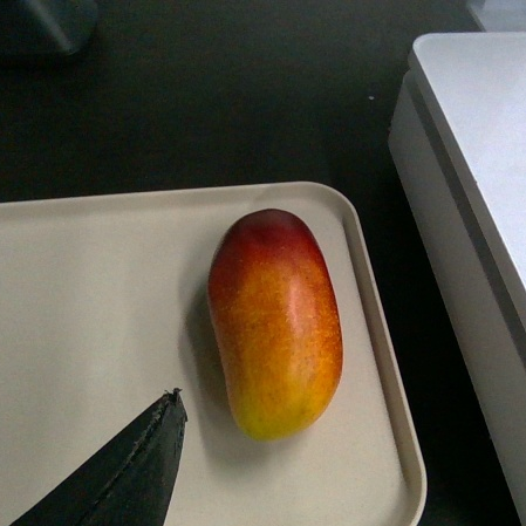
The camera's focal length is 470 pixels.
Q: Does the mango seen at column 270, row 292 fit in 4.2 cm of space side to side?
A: Nope
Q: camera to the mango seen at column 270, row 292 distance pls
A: 21.0 cm
